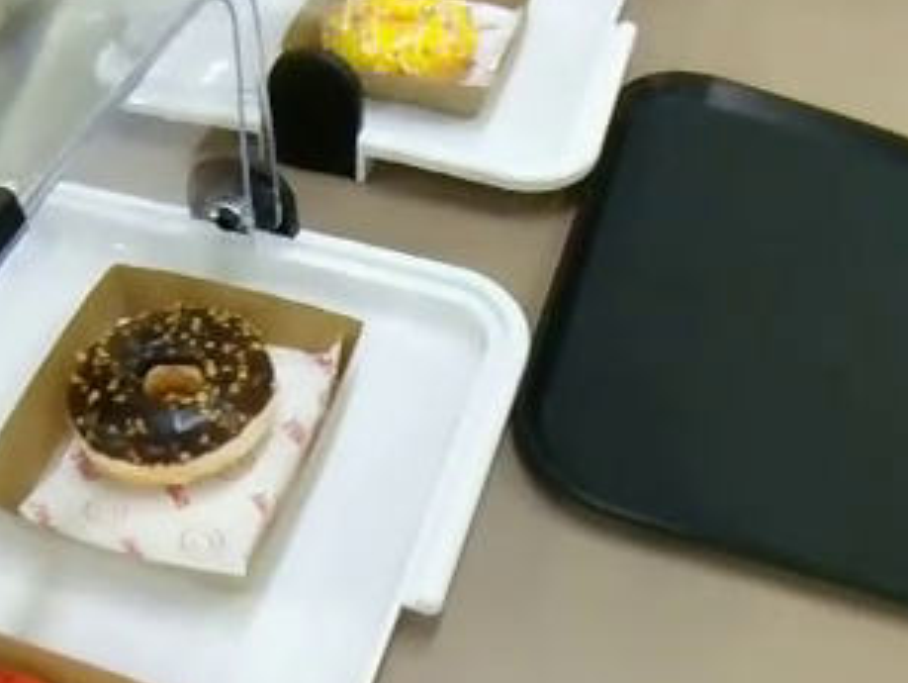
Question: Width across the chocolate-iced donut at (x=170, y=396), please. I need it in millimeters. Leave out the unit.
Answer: 91

